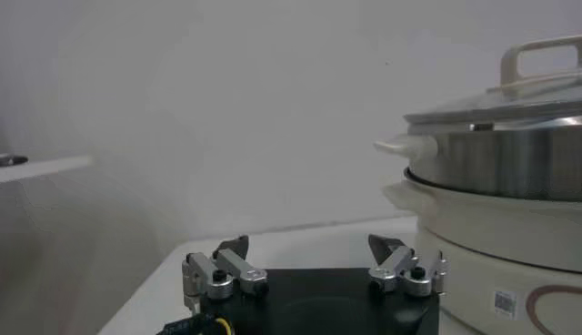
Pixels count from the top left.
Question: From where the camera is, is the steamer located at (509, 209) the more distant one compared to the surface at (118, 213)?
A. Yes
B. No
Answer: B

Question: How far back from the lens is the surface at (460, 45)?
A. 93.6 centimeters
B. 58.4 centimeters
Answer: B

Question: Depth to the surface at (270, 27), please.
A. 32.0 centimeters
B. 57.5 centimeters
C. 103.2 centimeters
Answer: B

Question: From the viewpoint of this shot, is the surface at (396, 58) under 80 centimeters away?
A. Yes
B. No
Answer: A

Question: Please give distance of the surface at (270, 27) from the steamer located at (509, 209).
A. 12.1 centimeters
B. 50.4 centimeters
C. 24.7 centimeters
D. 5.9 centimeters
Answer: B

